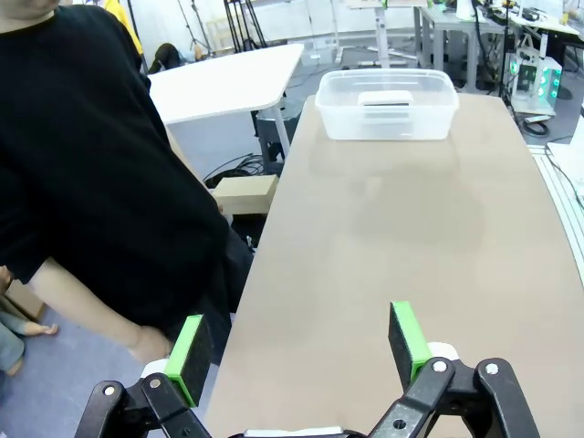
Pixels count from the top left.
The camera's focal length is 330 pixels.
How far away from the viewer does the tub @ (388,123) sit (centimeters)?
69.7 cm
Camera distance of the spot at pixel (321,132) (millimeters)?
812 mm
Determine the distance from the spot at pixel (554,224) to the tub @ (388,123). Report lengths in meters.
0.417 m
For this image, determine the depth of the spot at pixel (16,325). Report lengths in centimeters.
155.4 cm
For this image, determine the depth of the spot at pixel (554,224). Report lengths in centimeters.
50.2 cm
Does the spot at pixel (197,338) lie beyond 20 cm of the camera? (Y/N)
N
